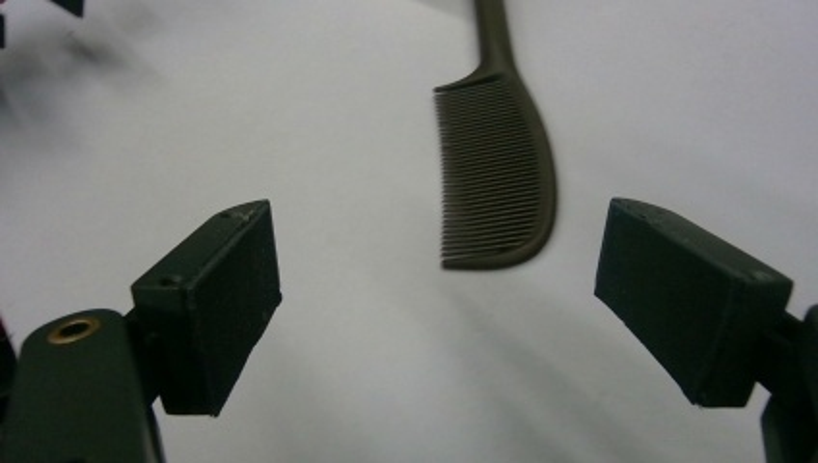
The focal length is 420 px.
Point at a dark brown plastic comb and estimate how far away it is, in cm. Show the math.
Location: (498, 163)
Endpoints: (439, 136), (545, 132)
Apparent size = sqrt((545 - 439)^2 + (136 - 132)^2) = 106 px
True size: about 5.2 cm
Depth = focal length * true size / apparent size = 420 * 5.2 / 106 = 20.6 cm
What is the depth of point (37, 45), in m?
0.36
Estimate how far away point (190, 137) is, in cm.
25.7
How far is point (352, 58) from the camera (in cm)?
26.5
